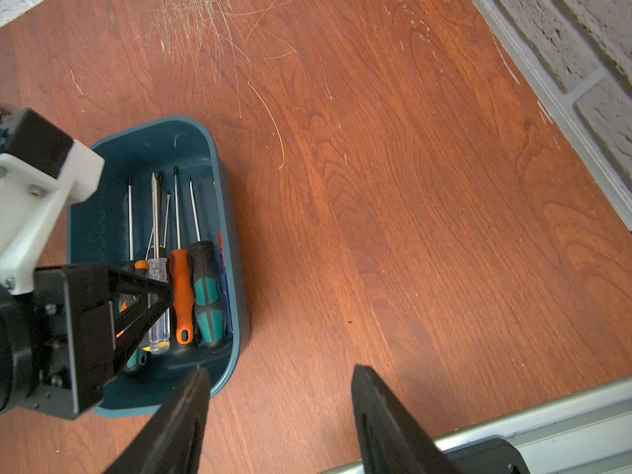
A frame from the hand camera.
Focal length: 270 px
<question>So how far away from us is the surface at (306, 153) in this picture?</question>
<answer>About 0.296 m from the camera.</answer>
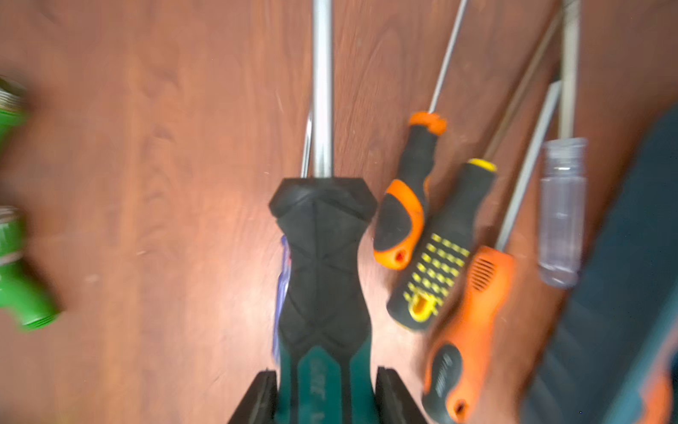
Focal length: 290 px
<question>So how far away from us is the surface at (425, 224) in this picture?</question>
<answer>About 0.164 m from the camera.</answer>
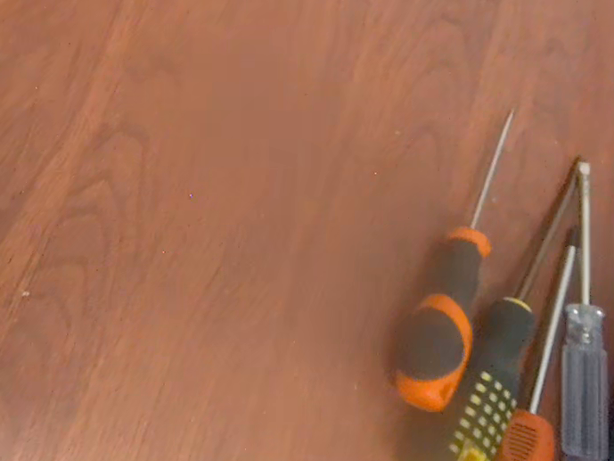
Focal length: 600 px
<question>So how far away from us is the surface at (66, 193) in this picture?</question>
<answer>About 0.237 m from the camera.</answer>
